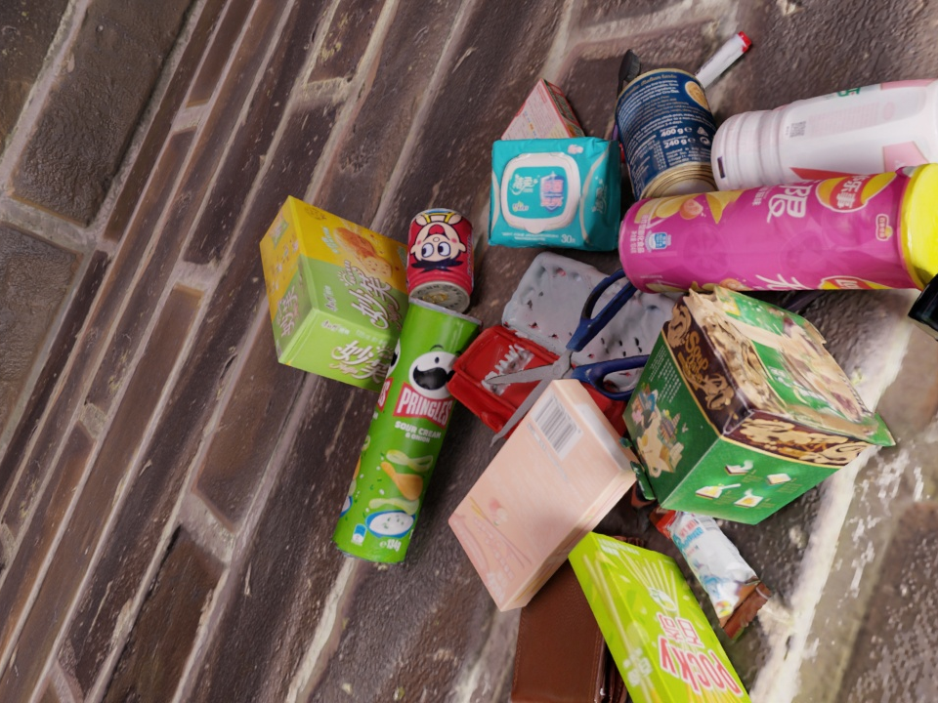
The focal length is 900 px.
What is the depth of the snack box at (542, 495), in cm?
62.8
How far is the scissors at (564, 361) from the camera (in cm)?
66.0
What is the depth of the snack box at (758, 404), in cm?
54.7
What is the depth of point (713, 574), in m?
0.555
